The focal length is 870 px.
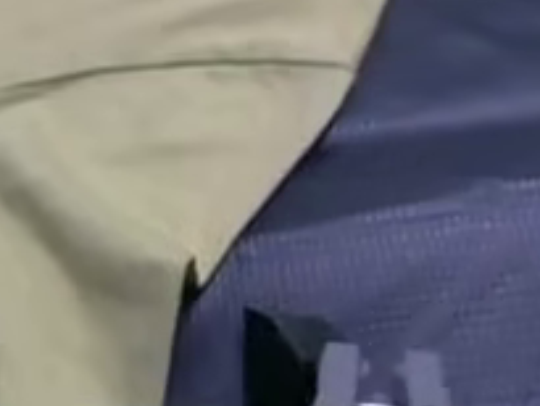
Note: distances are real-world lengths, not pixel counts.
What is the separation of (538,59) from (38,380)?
0.18m

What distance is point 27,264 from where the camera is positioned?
258 mm

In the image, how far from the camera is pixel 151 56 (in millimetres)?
298

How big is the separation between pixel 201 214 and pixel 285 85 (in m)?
0.05

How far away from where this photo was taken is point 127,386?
0.24 m

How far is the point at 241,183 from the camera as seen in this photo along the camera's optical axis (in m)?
0.27

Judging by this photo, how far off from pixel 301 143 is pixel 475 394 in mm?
87

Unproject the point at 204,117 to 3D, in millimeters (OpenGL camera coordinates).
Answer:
(-22, 28, -284)

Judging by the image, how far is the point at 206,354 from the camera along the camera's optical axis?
0.24 metres

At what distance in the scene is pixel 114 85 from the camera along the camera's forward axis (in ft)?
0.96

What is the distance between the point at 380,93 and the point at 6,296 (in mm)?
132

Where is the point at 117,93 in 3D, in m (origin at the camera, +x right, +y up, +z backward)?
(-0.052, 0.037, -0.292)

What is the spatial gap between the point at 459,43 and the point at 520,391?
0.11 m

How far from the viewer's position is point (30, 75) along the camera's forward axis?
0.30 meters

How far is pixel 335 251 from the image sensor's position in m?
0.26

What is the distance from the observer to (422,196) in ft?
0.87

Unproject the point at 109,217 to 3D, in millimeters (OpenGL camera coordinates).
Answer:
(-48, -5, -258)
